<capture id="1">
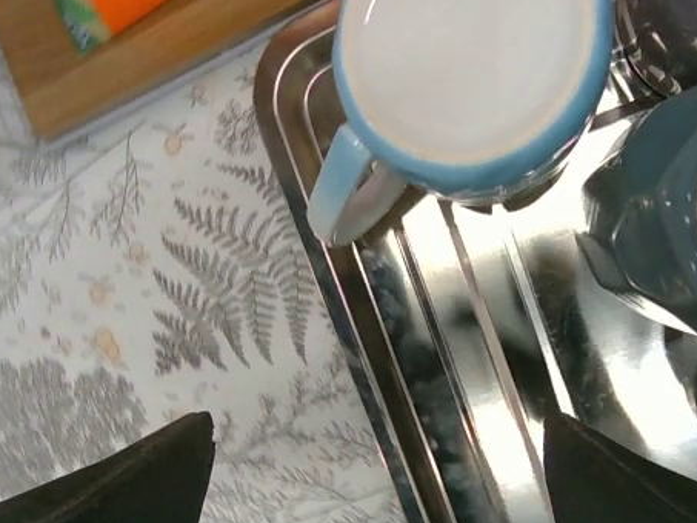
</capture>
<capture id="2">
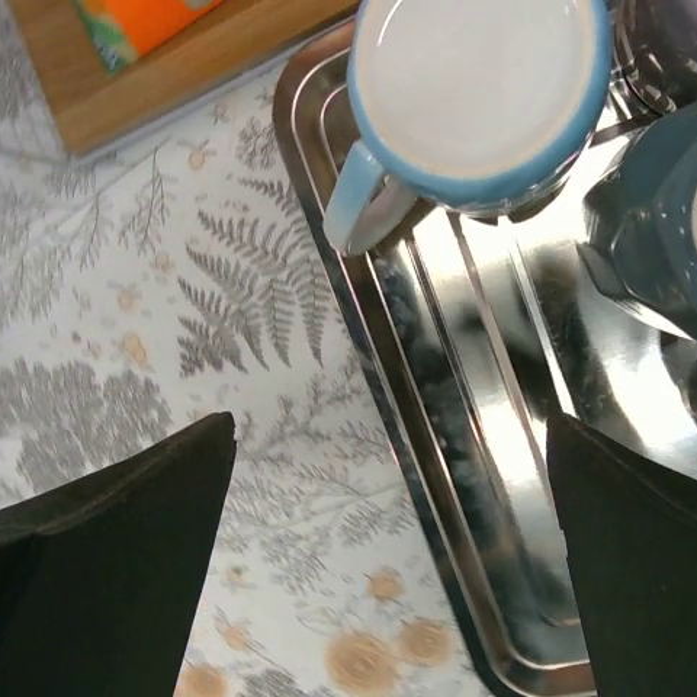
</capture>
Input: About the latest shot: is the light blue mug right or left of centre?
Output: right
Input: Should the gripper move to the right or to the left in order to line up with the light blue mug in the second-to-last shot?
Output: right
